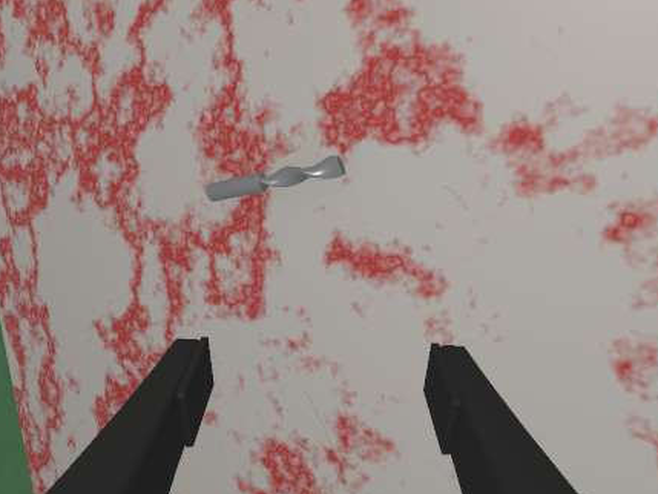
Q1. Does pixel (376, 367) lie beyond 110 millimetres of the camera?
A1. Yes

Q2. Does pixel (592, 68) lie beyond 90 millimetres of the camera?
A2. Yes

Q3. Does pixel (562, 350) lie beyond 140 millimetres of the camera?
A3. Yes

Q4. Does pixel (344, 341) lie beyond 460 millimetres of the camera?
A4. No

Q5. Does pixel (103, 94) lie beyond 140 millimetres of the camera?
A5. Yes

